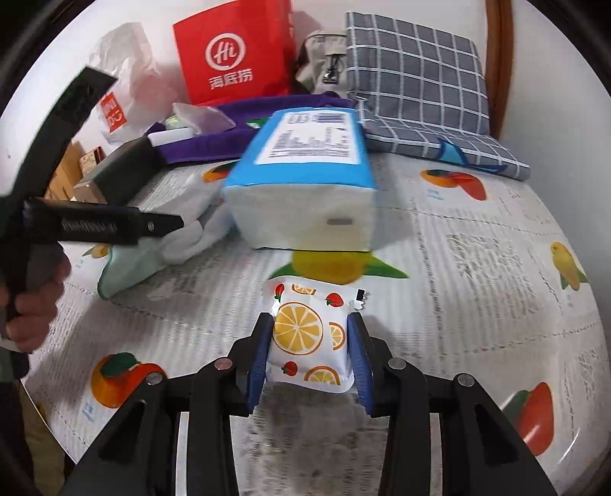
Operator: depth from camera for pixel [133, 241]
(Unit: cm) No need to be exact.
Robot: It's about 11 cm away.
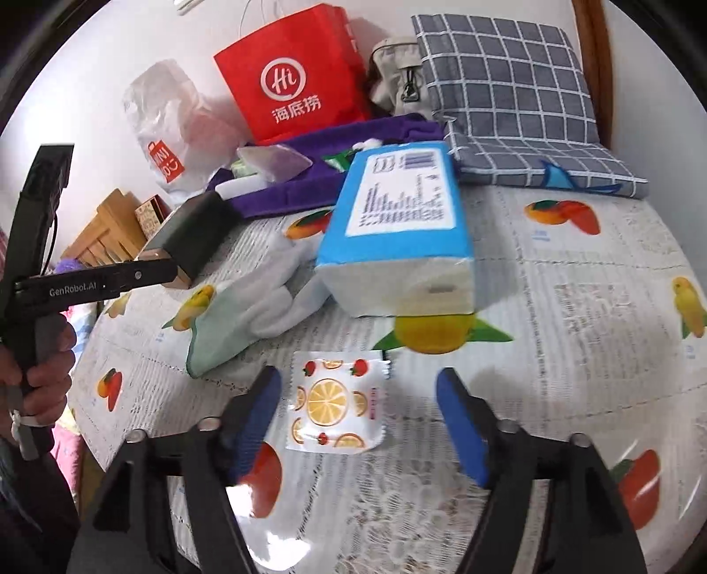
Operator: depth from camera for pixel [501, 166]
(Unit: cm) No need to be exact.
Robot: It's about 22 cm away.
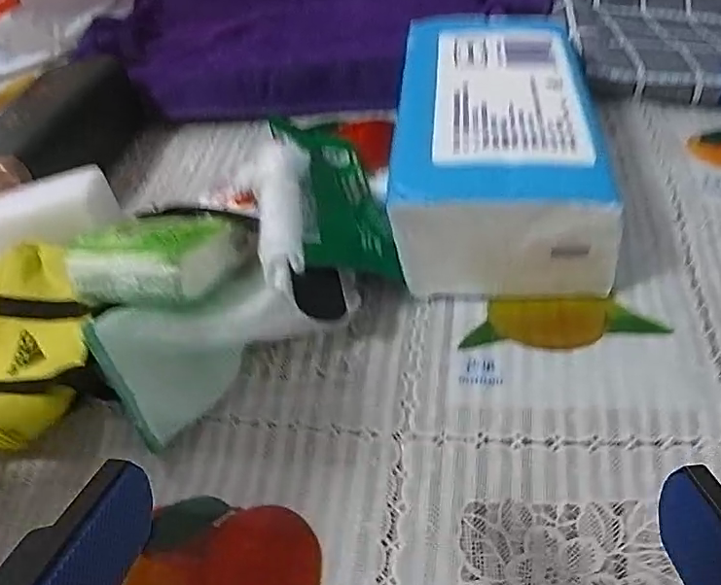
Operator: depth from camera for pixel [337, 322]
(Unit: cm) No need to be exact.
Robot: It's about 23 cm away.
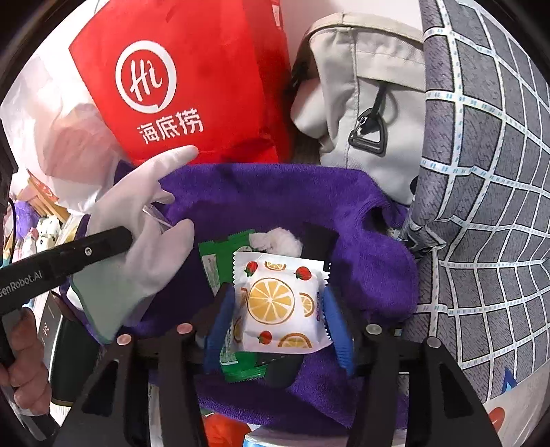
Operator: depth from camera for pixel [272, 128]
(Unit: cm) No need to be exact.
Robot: It's about 18 cm away.
